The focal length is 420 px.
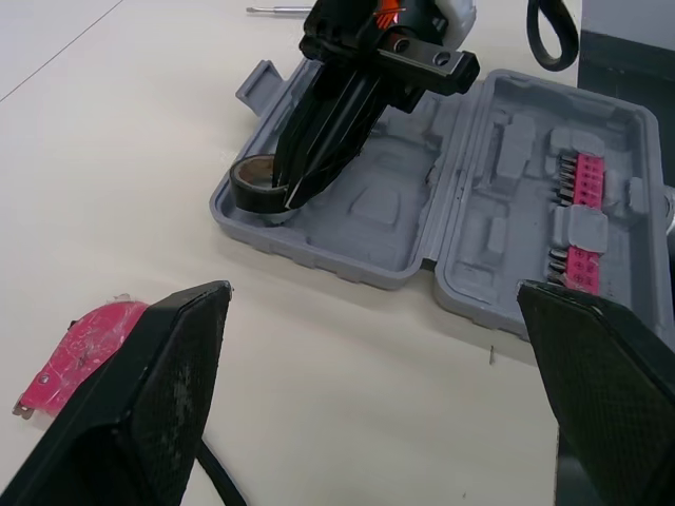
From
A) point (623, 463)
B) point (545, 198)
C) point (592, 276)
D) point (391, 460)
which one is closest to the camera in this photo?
point (623, 463)

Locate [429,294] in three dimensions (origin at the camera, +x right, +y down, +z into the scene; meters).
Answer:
(0.049, 0.021, 0.228)

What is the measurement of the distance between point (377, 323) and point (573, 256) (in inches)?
4.53

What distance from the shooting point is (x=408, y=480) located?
182mm

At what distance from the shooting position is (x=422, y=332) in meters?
0.218

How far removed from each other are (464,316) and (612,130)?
191 mm

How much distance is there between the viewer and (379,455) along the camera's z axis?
0.186 meters

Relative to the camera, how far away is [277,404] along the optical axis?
196 millimetres

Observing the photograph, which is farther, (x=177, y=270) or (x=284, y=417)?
(x=177, y=270)

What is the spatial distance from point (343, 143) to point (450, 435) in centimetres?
14.5

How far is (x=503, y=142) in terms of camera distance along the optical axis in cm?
26.7

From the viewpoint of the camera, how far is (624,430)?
65 mm

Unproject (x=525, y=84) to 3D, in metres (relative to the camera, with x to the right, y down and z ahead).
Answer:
(0.134, -0.123, 0.298)

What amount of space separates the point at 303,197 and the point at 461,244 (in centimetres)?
9.6

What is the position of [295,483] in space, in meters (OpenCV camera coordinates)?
(-0.019, 0.099, 0.180)

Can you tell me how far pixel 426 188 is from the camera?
0.260 meters

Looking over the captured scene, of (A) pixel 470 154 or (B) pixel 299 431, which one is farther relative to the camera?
(A) pixel 470 154

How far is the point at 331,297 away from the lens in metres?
0.225

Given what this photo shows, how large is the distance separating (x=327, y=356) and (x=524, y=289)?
0.418ft

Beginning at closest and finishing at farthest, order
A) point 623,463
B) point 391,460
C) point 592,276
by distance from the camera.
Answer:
point 623,463 < point 391,460 < point 592,276

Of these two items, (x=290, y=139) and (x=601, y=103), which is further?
(x=601, y=103)

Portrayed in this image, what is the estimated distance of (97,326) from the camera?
19.2 cm

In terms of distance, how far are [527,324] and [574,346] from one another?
20 millimetres
